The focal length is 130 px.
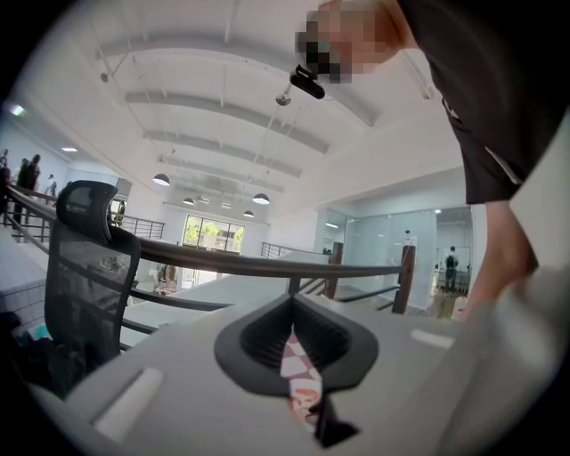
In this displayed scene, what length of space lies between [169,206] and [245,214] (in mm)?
3649

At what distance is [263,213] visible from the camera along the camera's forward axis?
633.5 cm

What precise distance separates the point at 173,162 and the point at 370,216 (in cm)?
707.8

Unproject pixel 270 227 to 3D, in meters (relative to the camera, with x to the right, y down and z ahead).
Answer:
(-0.780, -0.016, 6.161)

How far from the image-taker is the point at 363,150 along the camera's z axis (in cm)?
222.6

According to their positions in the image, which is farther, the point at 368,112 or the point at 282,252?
the point at 282,252

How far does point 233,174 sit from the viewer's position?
4753 millimetres

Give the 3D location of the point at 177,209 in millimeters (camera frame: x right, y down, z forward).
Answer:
(-5103, -850, 5219)

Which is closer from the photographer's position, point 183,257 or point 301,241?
point 183,257

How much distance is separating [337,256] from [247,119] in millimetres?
3407

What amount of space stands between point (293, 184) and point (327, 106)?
2.990 m

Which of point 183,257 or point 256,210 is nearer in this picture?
point 183,257

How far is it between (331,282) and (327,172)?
2.602 m

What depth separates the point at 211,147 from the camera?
128.57 inches

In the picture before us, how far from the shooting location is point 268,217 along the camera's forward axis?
6.201 m

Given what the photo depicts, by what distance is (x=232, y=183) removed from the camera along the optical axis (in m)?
5.450

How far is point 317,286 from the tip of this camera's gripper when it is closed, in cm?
246.3

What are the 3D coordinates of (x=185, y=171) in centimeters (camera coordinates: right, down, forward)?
(-415.4, -231.9, 449.3)

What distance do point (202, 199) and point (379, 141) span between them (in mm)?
6385

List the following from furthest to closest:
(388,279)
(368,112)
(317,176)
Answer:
(317,176) → (388,279) → (368,112)

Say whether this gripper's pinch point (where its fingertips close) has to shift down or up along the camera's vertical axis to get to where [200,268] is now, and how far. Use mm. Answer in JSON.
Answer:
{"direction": "down", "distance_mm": 98}

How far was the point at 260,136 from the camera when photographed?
3009mm

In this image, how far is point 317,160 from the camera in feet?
12.016

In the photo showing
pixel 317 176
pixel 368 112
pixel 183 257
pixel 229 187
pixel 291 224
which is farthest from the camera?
pixel 229 187

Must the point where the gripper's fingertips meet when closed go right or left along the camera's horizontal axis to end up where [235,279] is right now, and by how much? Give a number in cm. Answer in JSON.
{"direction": "left", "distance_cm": 70.7}

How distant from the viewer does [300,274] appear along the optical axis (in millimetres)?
612

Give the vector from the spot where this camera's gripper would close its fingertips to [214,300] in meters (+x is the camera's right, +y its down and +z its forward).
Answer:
(-1.004, 0.942, 1.462)
